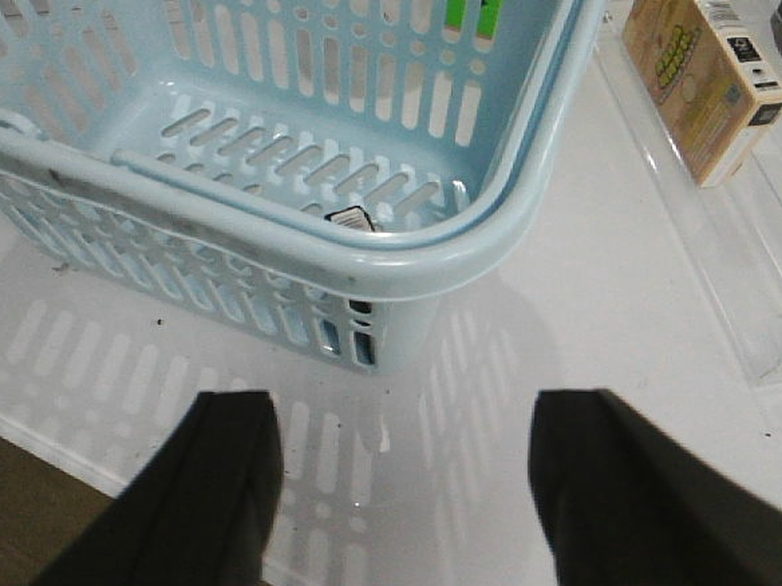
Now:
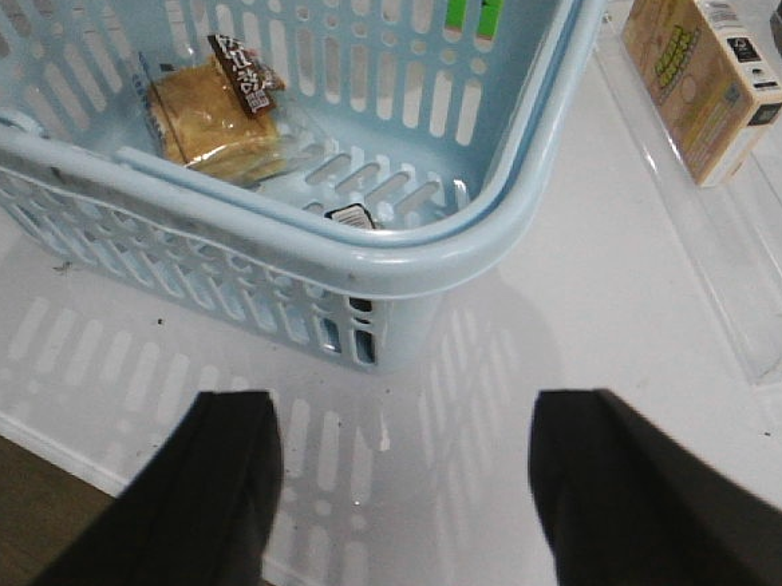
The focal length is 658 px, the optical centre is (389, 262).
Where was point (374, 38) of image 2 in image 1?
[373, 38]
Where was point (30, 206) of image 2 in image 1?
[28, 208]
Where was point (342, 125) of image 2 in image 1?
[341, 126]
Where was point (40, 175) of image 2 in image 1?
[38, 178]
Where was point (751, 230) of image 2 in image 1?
[752, 230]
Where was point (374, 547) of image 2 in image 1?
[374, 550]
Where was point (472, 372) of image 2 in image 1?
[472, 373]
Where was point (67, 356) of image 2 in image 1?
[66, 358]
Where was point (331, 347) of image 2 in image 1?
[330, 348]
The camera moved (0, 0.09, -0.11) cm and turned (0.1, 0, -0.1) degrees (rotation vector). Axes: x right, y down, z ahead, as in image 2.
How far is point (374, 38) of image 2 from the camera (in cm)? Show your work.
Same point in image 1: (373, 38)
Lens distortion: small
Corrected for the turn = (373, 38) rotated by (-0.1, 0, 0.1) degrees = (373, 39)
Parallax in x = 373 − 374 = -1 px, too small to triangulate
Depth ≈ 39.9 cm
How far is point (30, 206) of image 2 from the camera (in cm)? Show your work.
Same point in image 1: (28, 208)
Lens distortion: small
Corrected for the turn = (28, 208) rotated by (-0.1, 0, 0.1) degrees = (28, 209)
Parallax in y = 209 − 206 = 3 px, too small to triangulate
Depth ≈ 33.6 cm
